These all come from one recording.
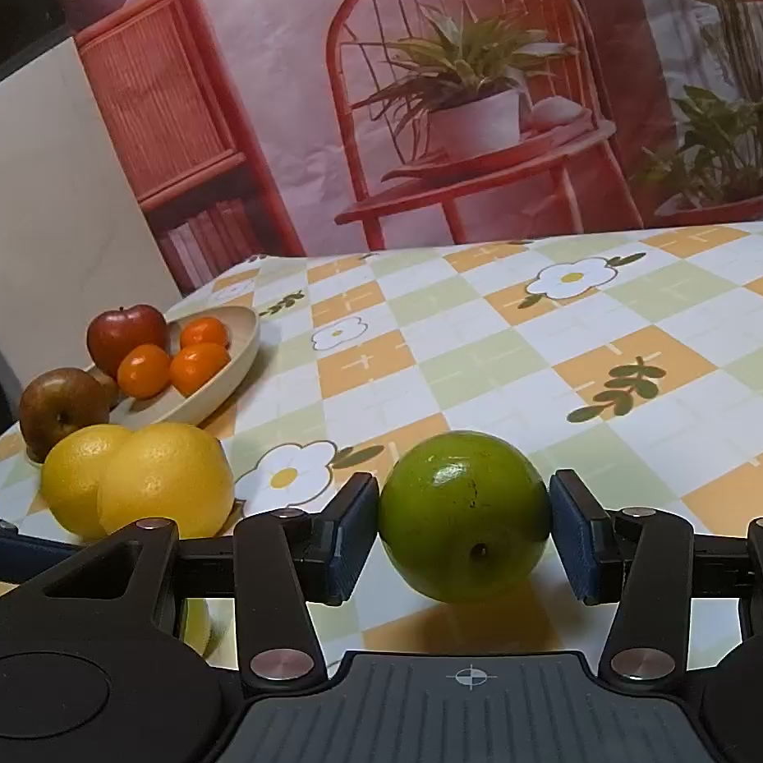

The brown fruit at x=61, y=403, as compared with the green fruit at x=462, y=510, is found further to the left in the image.
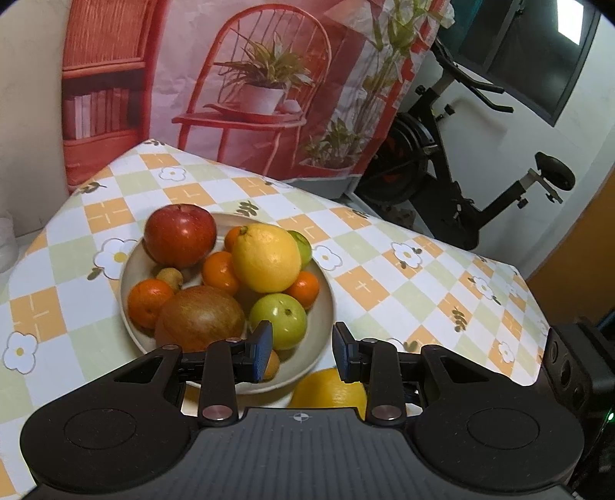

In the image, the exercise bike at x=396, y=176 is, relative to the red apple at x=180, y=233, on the right.
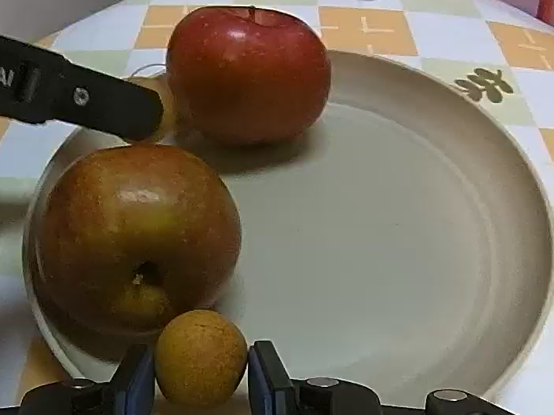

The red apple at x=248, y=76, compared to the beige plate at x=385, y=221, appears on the left side in the image.
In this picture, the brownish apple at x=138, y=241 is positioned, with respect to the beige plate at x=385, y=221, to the left.
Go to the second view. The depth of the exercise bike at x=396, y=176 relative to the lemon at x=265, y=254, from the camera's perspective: farther.
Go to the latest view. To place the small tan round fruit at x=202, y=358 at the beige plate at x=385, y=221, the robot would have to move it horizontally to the right in the image.
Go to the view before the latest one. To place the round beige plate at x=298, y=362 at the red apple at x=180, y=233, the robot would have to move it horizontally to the left in the image.
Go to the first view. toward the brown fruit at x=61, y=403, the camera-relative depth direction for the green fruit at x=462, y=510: farther
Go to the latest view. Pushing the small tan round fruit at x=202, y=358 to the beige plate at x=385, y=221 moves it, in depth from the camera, farther
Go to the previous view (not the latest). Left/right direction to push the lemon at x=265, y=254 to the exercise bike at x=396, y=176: right.
